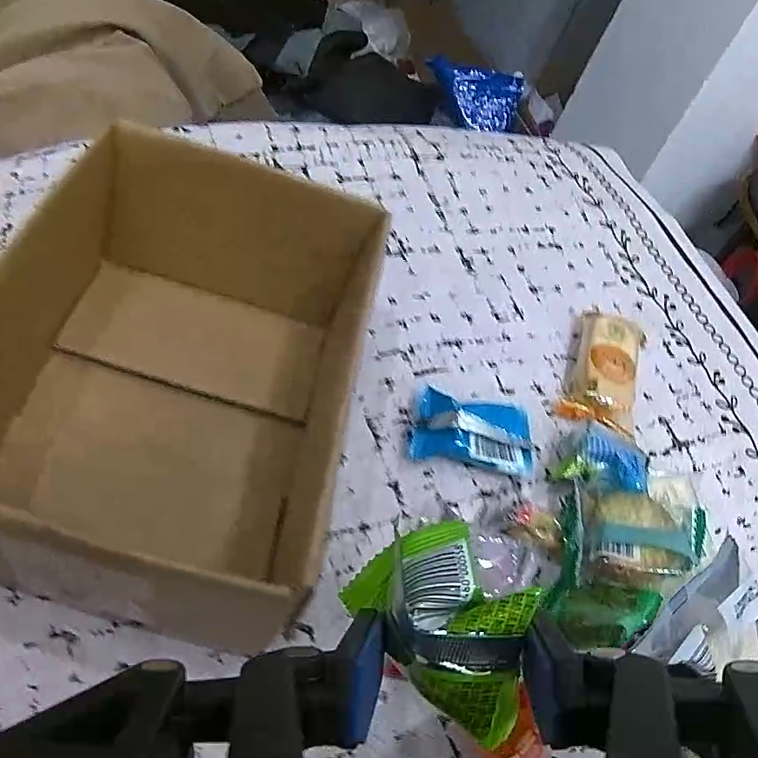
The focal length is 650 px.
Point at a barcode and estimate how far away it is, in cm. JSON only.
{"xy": [495, 453], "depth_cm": 32.2}
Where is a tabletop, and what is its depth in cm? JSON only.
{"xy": [506, 237], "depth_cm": 43.6}
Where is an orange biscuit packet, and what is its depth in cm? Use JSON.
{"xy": [605, 364], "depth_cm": 37.1}
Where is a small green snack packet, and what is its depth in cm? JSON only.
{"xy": [462, 630], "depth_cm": 13.0}
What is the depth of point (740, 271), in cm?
80.6
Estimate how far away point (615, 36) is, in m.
0.799
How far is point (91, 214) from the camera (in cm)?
25.7
